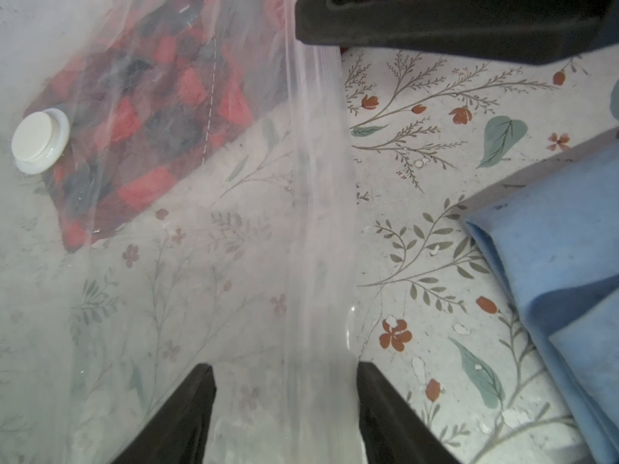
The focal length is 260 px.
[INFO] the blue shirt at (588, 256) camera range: 13.2 cm
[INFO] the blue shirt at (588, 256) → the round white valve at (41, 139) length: 38.3 cm
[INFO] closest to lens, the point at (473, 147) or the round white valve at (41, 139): The point at (473, 147)
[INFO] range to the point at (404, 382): 13.7 cm
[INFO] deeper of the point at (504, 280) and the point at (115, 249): The point at (115, 249)
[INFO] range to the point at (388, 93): 17.6 cm
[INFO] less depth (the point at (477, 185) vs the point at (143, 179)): The point at (477, 185)
